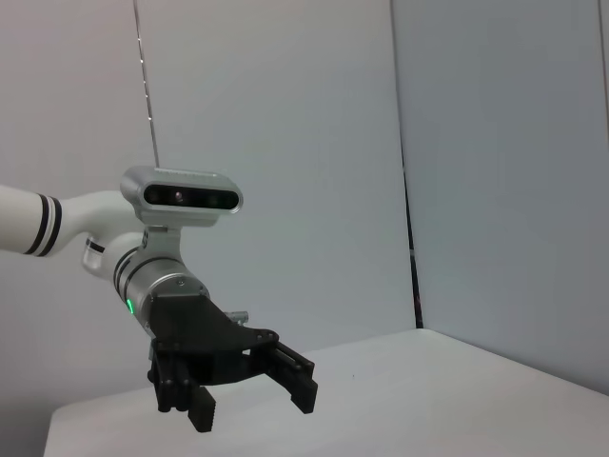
The camera's distance to pixel [420, 144] comes out to 928 mm.
Comparing pixel [119, 400] with pixel [338, 328], the object at greater depth is pixel [338, 328].
Taking depth into account, pixel [419, 121] and pixel [338, 328] are 362 mm apart.
In camera coordinates, pixel [419, 121] has a depth of 920 mm.
Measured from the camera, the farther of pixel [383, 72] and pixel [488, 387] is pixel [383, 72].
From the lens, pixel [387, 320] is about 985 mm away.
